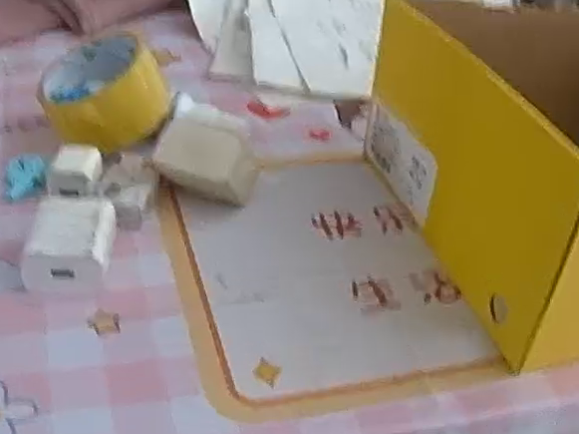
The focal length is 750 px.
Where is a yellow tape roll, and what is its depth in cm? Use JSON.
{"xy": [105, 94], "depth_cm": 45.4}
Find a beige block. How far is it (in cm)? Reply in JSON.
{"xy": [206, 156], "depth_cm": 42.9}
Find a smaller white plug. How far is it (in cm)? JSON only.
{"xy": [77, 171], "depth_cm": 43.8}
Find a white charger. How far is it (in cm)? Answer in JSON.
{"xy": [70, 245], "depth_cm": 38.2}
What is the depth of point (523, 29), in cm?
46.4
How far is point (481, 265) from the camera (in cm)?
37.0
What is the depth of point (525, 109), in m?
0.31
